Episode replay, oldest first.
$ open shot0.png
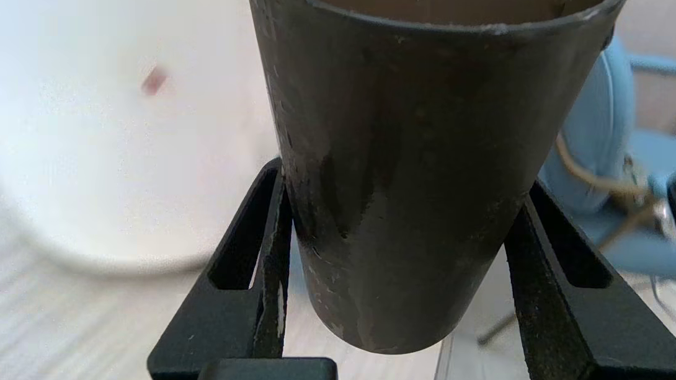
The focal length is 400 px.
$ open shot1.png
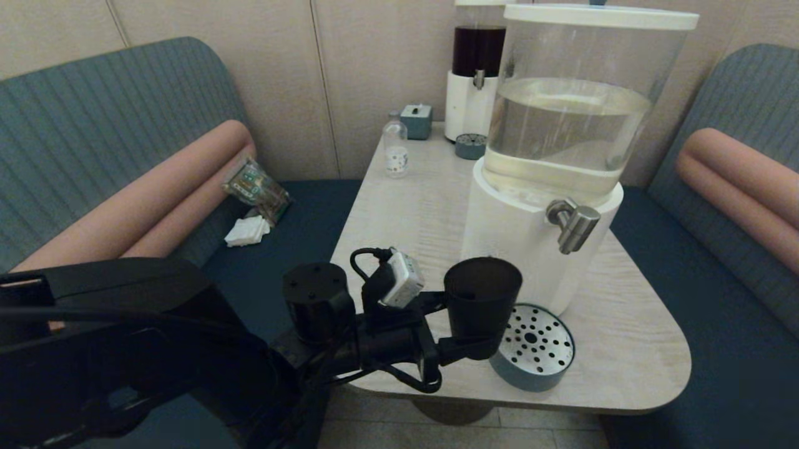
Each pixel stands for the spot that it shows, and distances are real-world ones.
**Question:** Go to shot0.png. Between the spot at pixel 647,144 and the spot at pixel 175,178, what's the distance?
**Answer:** 109.9 centimeters

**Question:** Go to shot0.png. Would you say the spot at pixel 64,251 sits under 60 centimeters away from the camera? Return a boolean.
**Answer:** true

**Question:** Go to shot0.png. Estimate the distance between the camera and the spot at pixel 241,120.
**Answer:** 24.5 centimeters

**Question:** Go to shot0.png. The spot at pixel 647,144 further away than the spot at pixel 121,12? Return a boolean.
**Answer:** true

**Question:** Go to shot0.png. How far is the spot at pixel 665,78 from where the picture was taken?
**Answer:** 96.6 centimeters

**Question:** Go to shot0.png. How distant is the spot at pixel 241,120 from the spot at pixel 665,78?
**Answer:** 116.1 centimeters

